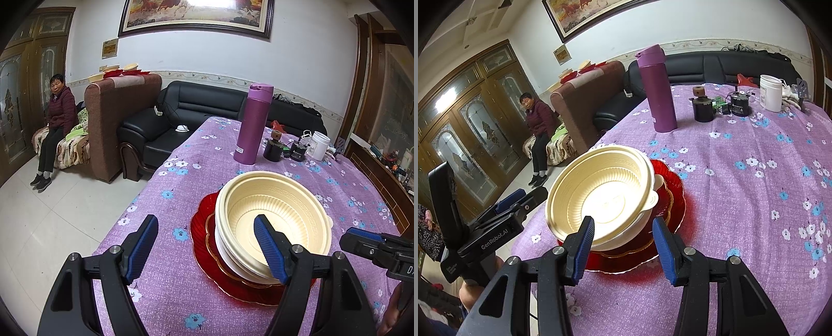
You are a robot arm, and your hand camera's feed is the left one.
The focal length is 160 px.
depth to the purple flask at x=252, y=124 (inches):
14.8
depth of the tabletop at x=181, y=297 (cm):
14.4
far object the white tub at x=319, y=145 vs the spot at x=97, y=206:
spot at x=97, y=206
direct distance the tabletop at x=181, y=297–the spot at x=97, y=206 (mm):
1291
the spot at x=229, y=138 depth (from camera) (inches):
22.3
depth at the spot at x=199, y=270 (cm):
18.1
